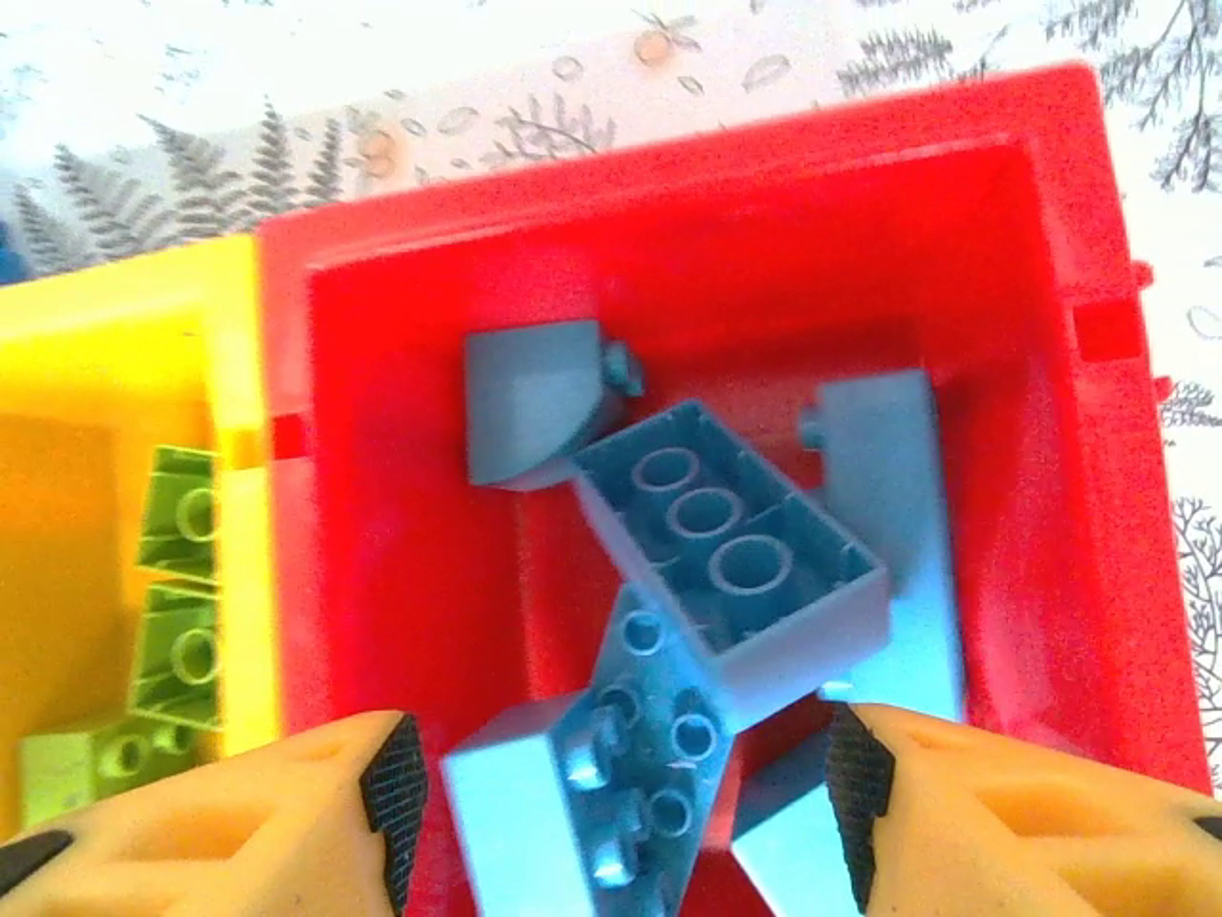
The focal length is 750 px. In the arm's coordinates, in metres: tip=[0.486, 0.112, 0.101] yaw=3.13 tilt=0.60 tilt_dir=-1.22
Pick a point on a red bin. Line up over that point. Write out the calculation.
Red bin: at (669, 211)
Going straight down, the gripper lands at: (684, 675)
Error right in the picture ~ 0.006 m (as if seen from straight overhead; perspective puts the point's pixel left of the landing spot)
Error up in the picture ~ 0.072 m
Picture right, in the arm's axes = (cos(yaw), sin(yaw)) = (cos(3.13), sin(3.13)) = (-1.000, 0.012)
Picture up, in the arm's axes = (-sin(yaw), cos(yaw)) = (-0.012, -1.000)
Move = error right * picture right + error up * picture up = 0.006 * (-1.000, 0.012) + 0.072 * (-0.012, -1.000) = (-0.007, -0.072) m
Target = tip + move = (0.486, 0.112) + (-0.007, -0.072) = (0.479, 0.040) m
Length of the move = sqrt((-0.007)**2 + (-0.072)**2) = 0.072 m
Lined up before moving (within 0.02 m)? 0.072 >= 0.02, so no
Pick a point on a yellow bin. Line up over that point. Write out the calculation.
Yellow bin: at (115, 383)
Going straight down, the gripper lands at: (684, 675)
Error right in the picture ~ -0.123 m
Error up in the picture ~ 0.063 m
Picture right, in the arm's axes = (cos(yaw), sin(yaw)) = (cos(3.13), sin(3.13)) = (-1.000, 0.012)
Picture up, in the arm's axes = (-sin(yaw), cos(yaw)) = (-0.012, -1.000)
Move = error right * picture right + error up * picture up = -0.123 * (-1.000, 0.012) + 0.063 * (-0.012, -1.000) = (0.122, -0.064) m
Target = tip + move = (0.486, 0.112) + (0.122, -0.064) = (0.608, 0.048) m
Length of the move = sqrt(0.122**2 + (-0.064)**2) = 0.138 m
Lined up before moving (within 0.02 m)? 0.138 >= 0.02, so no
